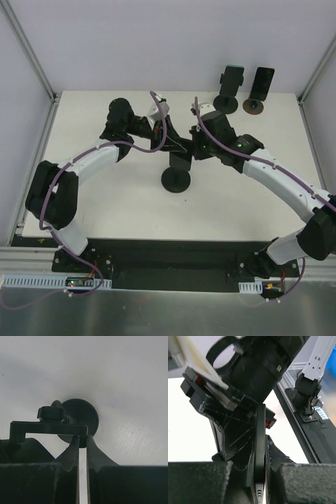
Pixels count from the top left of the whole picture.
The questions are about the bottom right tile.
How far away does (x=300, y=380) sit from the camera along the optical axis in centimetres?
46.2

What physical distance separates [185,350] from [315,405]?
581mm

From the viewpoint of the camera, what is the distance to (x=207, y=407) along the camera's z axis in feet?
0.39

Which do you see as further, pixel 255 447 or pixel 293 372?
pixel 293 372

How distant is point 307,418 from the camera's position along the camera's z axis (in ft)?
1.69

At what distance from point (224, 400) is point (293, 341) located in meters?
0.09

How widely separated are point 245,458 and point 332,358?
2.746ft

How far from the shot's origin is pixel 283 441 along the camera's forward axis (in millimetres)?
457

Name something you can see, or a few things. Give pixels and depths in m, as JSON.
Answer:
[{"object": "slim black phone", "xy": [260, 424], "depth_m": 0.114}]

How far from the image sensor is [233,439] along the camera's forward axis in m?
0.17

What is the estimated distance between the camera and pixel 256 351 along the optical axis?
0.430 ft

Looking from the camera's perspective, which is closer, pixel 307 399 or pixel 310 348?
pixel 307 399

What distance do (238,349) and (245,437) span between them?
0.347 ft

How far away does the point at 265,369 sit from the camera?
0.13 m

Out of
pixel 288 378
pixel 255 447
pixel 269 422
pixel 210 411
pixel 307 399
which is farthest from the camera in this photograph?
pixel 288 378

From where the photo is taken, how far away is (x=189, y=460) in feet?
1.32

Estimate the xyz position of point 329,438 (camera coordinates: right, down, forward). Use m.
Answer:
(0.276, 0.066, 0.467)

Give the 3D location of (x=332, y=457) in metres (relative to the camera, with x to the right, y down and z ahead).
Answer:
(0.260, 0.122, 0.422)
